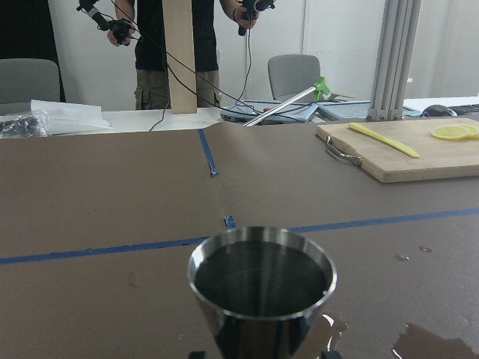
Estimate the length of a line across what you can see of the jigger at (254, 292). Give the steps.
Real size ≈ 4.9 cm
Edges: (194, 292), (331, 292)
Apparent size = 331 - 194 = 137 px
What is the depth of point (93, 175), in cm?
48.6
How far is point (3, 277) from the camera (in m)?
0.288
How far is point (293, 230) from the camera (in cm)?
35.2
